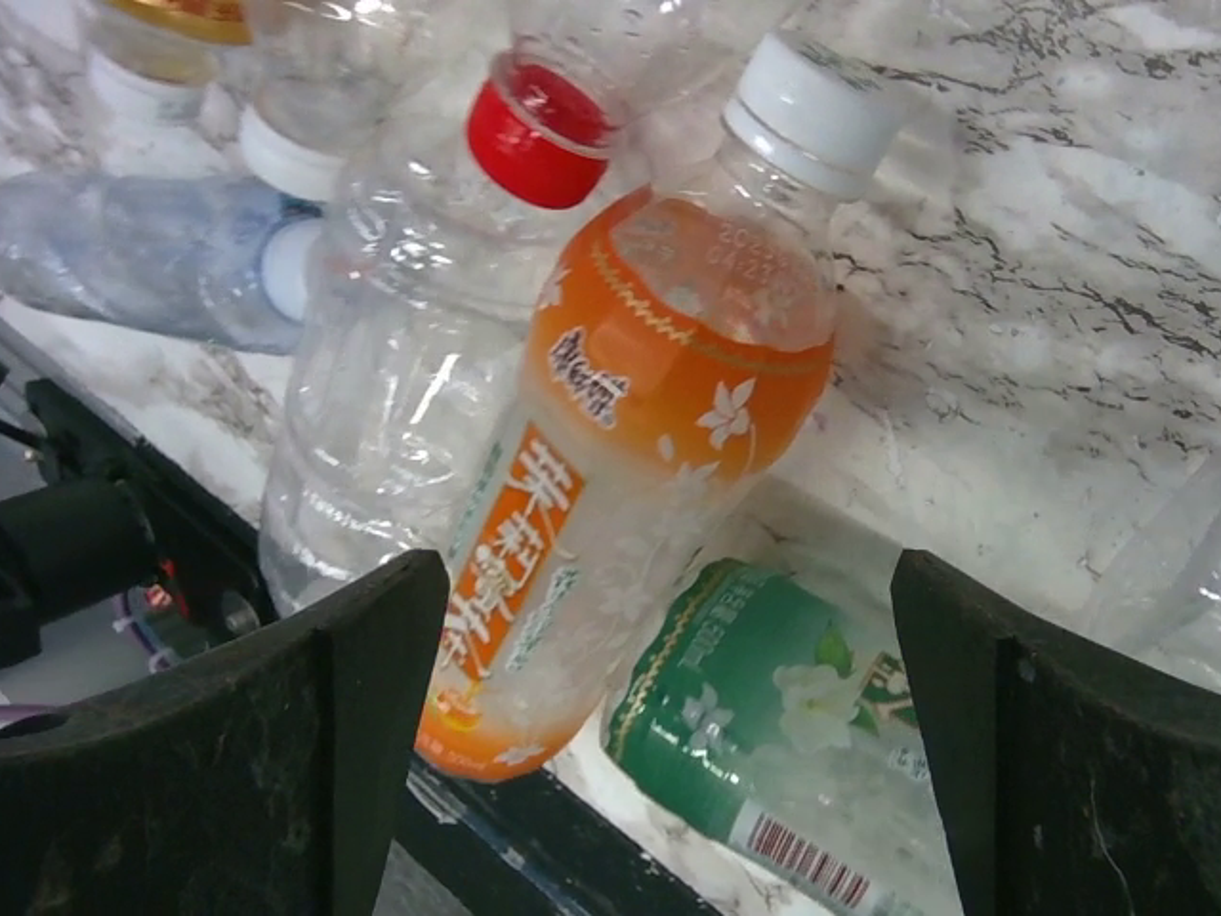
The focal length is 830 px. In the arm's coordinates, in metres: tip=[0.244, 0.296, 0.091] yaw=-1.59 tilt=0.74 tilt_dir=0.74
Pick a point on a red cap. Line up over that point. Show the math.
Red cap: at (546, 170)
Where the gripper would land: (837, 441)
Gap right in the image ≈ -0.053 m
Gap up in the image ≈ 0.066 m
Image right, in the arm's axes = (cos(yaw), sin(yaw)) = (cos(-1.59), sin(-1.59)) = (-0.019, -1.000)
Image up, in the arm's axes = (-sin(yaw), cos(yaw)) = (1.000, -0.019)
Move = gap right × image right + gap up × image up = -0.053 × (-0.019, -1.000) + 0.066 × (1.000, -0.019) = (0.067, 0.052) m
Target = tip + move = (0.244, 0.296) + (0.067, 0.052) = (0.311, 0.348) m
Length of the move = √(0.067² + 0.052²) = 0.085 m
Lined up to begin with (within 0.02 m)? 0.085 ≥ 0.02, so no
